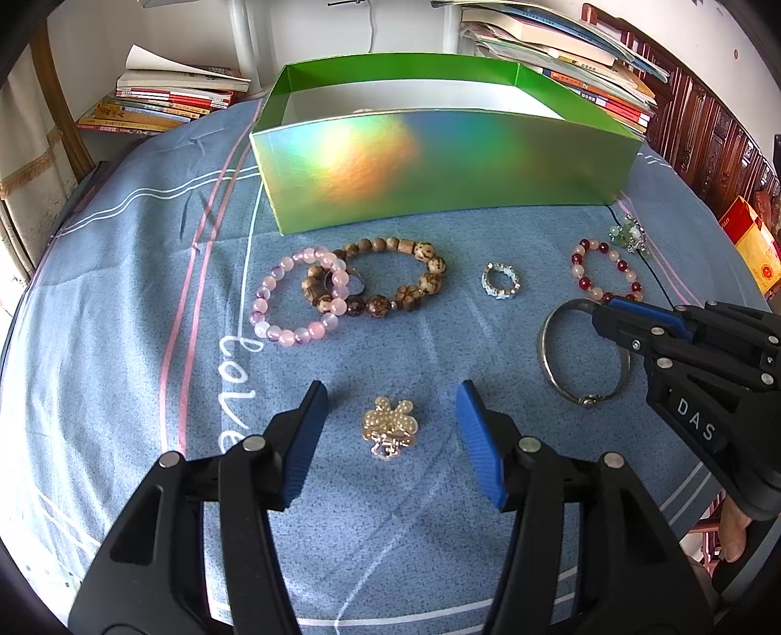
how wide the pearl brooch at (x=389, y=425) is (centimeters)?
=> I'd put it at 2.1 cm.
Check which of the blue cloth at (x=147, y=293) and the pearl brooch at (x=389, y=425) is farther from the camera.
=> The blue cloth is further away.
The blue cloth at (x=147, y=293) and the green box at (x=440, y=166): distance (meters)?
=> About 0.205 m.
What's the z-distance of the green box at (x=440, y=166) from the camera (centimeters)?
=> Somewhere near 15.6 cm.
